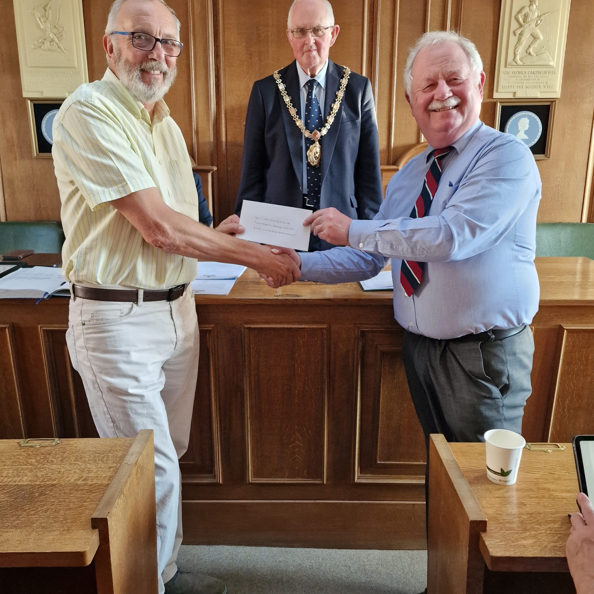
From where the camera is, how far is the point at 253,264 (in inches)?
74.7

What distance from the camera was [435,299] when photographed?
1.64 meters

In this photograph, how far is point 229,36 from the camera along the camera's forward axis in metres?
3.81

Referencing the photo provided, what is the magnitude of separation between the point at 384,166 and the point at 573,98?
144 cm

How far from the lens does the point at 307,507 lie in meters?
2.25

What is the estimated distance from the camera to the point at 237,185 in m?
4.14

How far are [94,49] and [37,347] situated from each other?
2668mm

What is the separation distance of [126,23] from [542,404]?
1.91 m

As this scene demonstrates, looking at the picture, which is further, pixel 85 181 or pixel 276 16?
pixel 276 16

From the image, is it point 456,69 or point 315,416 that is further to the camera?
point 315,416

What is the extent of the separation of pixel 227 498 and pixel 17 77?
337cm

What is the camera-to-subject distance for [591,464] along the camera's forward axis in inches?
42.8

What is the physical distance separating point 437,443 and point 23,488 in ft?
3.13

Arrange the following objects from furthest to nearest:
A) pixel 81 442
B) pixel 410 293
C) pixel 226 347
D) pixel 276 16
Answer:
pixel 276 16, pixel 226 347, pixel 410 293, pixel 81 442

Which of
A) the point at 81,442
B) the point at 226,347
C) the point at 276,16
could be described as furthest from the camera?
the point at 276,16

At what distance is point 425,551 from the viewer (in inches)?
87.9

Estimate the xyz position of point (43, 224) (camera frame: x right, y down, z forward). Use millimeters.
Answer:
(-1735, -494, 3827)

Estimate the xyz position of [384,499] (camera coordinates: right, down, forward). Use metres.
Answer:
(0.34, 0.79, 2.23)

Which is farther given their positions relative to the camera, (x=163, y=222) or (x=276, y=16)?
(x=276, y=16)

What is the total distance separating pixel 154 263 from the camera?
5.56ft

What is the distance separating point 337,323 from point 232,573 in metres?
1.01

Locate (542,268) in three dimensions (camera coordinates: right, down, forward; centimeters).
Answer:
(105, -12, 241)

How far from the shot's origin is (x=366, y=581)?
209cm
